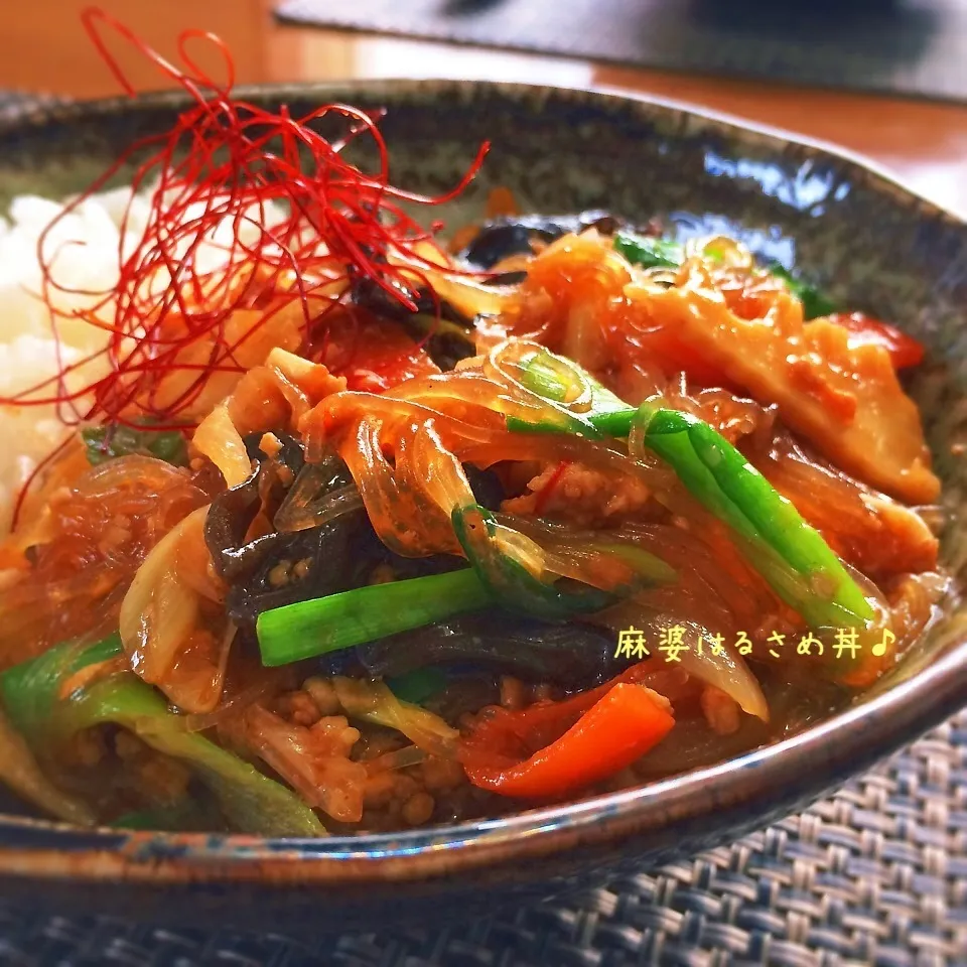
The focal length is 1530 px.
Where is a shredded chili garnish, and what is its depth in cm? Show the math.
Location: (258, 270)
Opposite edges: (20, 500), (379, 113)
Span in the image = √((379 - 20)² + (500 - 113)²) = 528 px
Real span ≈ 10.5 cm
Distance from the camera = focal length × real span / span in the image = 1530 × 10.5 / 528 = 30.4 cm
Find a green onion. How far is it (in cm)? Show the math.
Location: (365, 614)
Opposite edges: (260, 641), (484, 584)
Span in the image = √((484 - 260)² + (641 - 584)²) = 231 px
Real span ≈ 3.6 cm
Distance from the camera = focal length × real span / span in the image = 1530 × 3.6 / 231 = 23.8 cm
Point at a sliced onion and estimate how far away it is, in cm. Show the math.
Location: (691, 659)
Opposite edges: (618, 604), (768, 703)
Span in the image = √((768 - 618)² + (703 - 604)²) = 180 px
Real span ≈ 2.8 cm
Distance from the camera = focal length × real span / span in the image = 1530 × 2.8 / 180 = 23.8 cm
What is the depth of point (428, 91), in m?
0.376
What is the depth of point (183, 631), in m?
0.244
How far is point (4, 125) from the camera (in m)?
0.368
